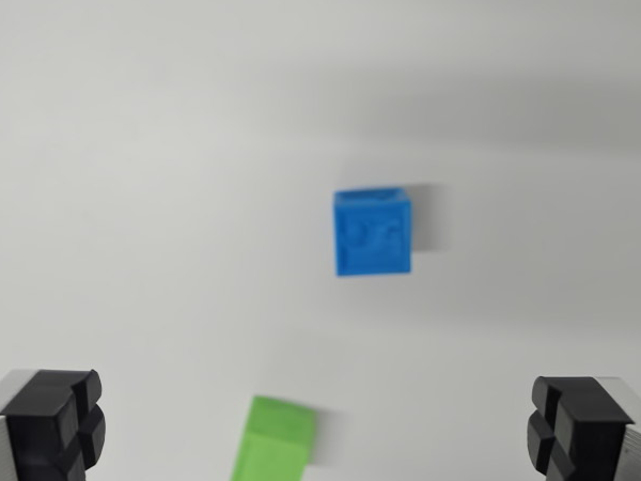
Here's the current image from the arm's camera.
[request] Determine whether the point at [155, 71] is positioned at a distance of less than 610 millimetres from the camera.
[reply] Yes
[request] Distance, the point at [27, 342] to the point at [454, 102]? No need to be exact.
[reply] Approximately 401 millimetres
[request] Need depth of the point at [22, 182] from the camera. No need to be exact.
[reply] Approximately 431 millimetres
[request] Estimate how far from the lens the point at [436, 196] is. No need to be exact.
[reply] Approximately 423 millimetres
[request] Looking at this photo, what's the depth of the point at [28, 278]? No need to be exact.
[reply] Approximately 450 millimetres
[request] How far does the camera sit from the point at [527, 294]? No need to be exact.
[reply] Approximately 439 millimetres
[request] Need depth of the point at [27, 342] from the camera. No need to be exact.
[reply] Approximately 464 millimetres
